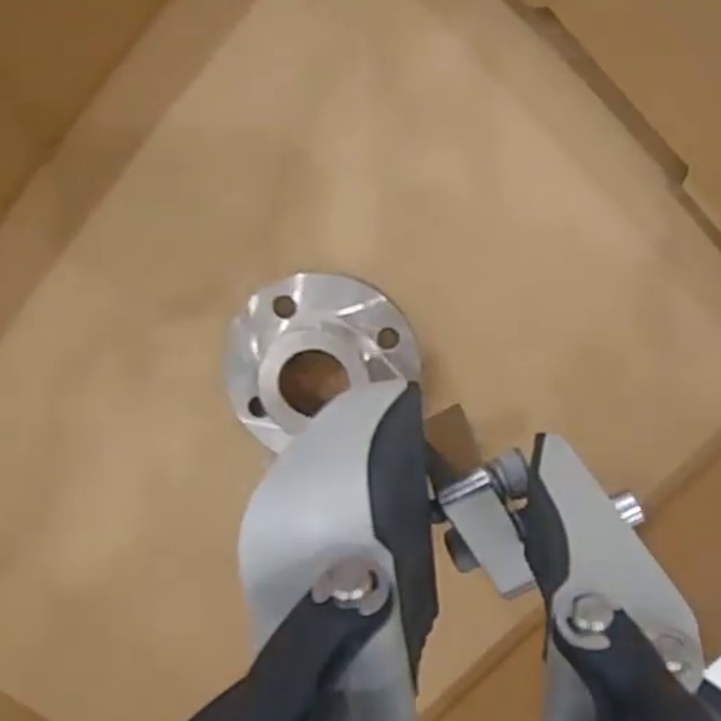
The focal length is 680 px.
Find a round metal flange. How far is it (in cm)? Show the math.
Pixel: (314, 335)
Edge pixels: (228, 390), (395, 305)
Size in the image = √((395 − 228)² + (390 − 305)²) = 187 px
True size ≈ 5.4 cm
Depth = focal length × true size / size in the image = 680 × 5.4 / 187 = 19.6 cm
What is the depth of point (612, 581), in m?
0.10
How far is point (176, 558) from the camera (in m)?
0.21
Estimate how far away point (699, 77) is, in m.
0.16
